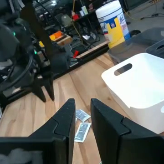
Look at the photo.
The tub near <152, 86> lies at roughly 39.3 cm from the camera.
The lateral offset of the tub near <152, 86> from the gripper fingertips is 20.3 cm to the right.
